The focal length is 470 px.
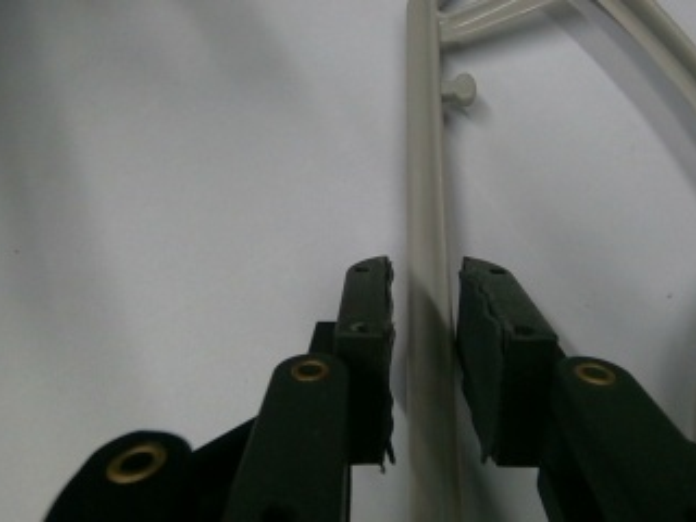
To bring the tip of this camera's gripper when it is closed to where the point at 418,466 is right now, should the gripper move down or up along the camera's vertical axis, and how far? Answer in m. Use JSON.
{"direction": "down", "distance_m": 0.034}

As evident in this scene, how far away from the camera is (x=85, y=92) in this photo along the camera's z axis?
18.0 cm

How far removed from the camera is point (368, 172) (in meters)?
0.147

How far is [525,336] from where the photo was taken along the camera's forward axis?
6.9cm

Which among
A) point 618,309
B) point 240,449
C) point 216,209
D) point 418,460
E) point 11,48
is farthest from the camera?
point 11,48

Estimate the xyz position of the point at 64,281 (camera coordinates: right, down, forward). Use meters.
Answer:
(-0.086, 0.006, 0.149)

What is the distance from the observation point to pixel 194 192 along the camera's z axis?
6.10 inches

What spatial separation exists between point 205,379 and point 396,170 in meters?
0.082

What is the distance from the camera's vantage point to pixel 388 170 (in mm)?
146

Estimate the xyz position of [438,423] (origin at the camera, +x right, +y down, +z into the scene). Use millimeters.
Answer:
(18, 32, 91)

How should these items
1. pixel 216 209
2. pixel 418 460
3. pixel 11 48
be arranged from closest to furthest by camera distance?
pixel 418 460 < pixel 216 209 < pixel 11 48

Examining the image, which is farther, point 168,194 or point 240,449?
point 168,194

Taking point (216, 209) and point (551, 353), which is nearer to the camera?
point (551, 353)

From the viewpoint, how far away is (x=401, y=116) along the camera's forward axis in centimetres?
15.4

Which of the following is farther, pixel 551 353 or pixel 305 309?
pixel 305 309

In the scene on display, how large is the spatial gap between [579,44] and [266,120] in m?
0.109

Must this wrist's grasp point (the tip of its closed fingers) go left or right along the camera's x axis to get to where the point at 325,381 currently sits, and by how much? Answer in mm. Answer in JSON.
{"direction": "left", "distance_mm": 19}

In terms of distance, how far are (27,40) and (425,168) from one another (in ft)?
0.563

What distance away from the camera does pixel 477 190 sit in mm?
139

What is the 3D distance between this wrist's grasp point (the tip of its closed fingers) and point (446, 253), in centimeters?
1.2

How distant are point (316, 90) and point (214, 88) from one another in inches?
1.48

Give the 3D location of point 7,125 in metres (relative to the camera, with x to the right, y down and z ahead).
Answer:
(-0.123, -0.049, 0.178)

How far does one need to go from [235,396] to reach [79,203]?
8.7 centimetres

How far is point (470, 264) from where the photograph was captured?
94 millimetres

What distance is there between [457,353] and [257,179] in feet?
0.292

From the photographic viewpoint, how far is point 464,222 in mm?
135

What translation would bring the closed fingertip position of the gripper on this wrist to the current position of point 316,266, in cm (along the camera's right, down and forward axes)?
(-2.5, -0.5, 2.6)
